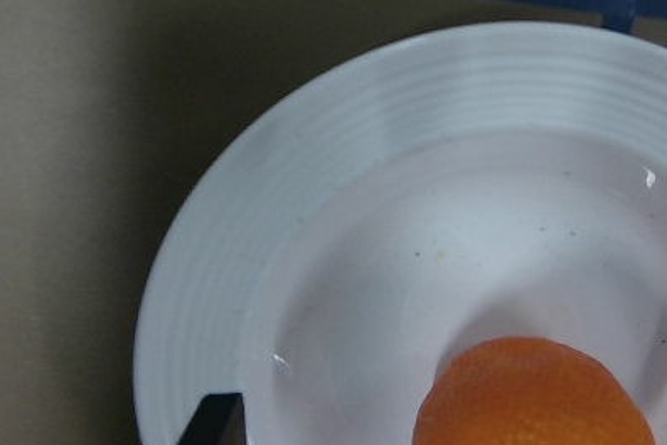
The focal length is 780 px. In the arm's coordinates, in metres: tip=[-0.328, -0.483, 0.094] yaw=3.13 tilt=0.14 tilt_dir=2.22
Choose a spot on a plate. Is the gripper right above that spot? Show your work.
Plate: pixel (472, 182)
Going straight down, the gripper lands at: (431, 251)
Gap right in the image ≈ 0.012 m
Gap up in the image ≈ 0.025 m
Image right, in the arm's axes = (cos(yaw), sin(yaw)) = (cos(3.13), sin(3.13)) = (-1.000, 0.012)
Image up, in the arm's axes = (-sin(yaw), cos(yaw)) = (-0.012, -1.000)
Move = gap right · image right + gap up · image up = 0.012 · (-1.000, 0.012) + 0.025 · (-0.012, -1.000) = (-0.012, -0.025) m
Target = tip + move = (-0.328, -0.483) + (-0.012, -0.025) = (-0.340, -0.508) m
Length of the move = √((-0.012)² + (-0.025)²) = 0.028 m
Lined up (within 0.02 m)? 0.028 ≥ 0.02, so no
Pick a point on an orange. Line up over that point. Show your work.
Orange: pixel (533, 444)
Going straight down, the gripper lands at: (431, 251)
Gap right in the image ≈ 0.021 m
Gap up in the image ≈ -0.036 m
Image right, in the arm's axes = (cos(yaw), sin(yaw)) = (cos(3.13), sin(3.13)) = (-1.000, 0.012)
Image up, in the arm's axes = (-sin(yaw), cos(yaw)) = (-0.012, -1.000)
Move = gap right · image right + gap up · image up = 0.021 · (-1.000, 0.012) + (-0.036) · (-0.012, -1.000) = (-0.021, 0.036) m
Target = tip + move = (-0.328, -0.483) + (-0.021, 0.036) = (-0.349, -0.447) m
Length of the move = √((-0.021)² + 0.036²) = 0.042 m
Lined up before moving (within 0.02 m)? 0.042 ≥ 0.02, so no
